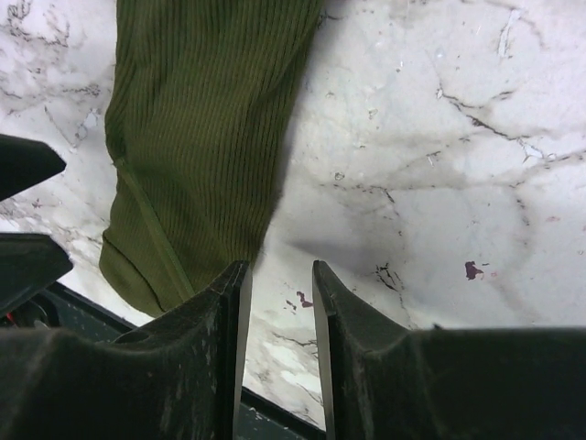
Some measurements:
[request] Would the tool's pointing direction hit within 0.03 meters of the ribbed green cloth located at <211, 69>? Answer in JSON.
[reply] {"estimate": false}
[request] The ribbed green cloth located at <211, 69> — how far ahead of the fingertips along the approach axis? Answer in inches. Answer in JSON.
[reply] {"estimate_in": 1.5}
